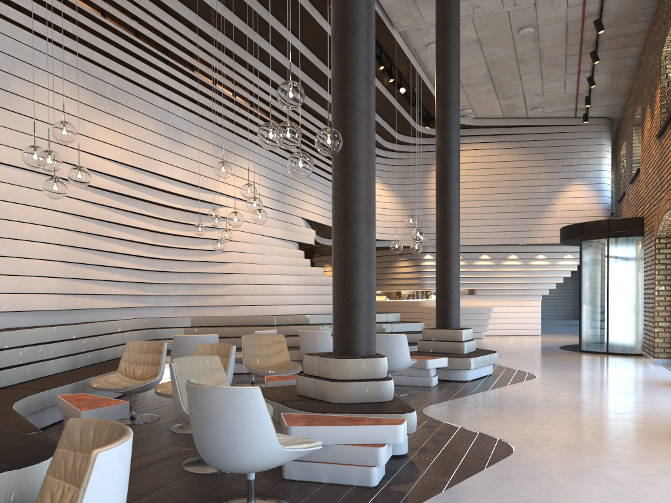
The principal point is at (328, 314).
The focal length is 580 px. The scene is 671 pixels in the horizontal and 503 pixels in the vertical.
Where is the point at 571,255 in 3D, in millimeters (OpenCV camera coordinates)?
(7249, -1763, 17287)

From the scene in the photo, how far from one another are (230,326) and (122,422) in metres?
4.23

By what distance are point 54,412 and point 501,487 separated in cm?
418

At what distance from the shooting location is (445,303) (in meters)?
8.90

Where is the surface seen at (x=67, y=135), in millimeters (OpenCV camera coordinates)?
(-1897, -1292, 4189)

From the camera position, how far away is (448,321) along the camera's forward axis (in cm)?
890

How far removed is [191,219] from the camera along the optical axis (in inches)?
347

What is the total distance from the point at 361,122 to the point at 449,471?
2833mm

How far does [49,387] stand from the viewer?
5.44m

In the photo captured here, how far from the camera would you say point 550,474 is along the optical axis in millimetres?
3873

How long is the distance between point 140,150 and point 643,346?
989 cm

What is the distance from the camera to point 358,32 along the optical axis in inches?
186

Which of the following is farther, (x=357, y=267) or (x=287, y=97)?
(x=357, y=267)

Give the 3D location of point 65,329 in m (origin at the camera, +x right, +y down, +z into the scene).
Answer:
(-2.98, 0.17, 6.53)

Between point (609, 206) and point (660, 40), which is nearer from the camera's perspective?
point (660, 40)

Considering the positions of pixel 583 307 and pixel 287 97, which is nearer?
pixel 287 97

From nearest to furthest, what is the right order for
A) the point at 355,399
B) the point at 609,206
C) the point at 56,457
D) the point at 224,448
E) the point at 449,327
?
1. the point at 56,457
2. the point at 224,448
3. the point at 355,399
4. the point at 449,327
5. the point at 609,206

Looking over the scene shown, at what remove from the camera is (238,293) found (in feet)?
31.9

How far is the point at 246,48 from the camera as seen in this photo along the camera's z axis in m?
9.74

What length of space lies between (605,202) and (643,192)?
4765 millimetres

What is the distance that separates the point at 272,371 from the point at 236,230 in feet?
12.6

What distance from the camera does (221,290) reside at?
9585 mm

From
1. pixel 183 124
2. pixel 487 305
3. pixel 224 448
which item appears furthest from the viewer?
pixel 487 305
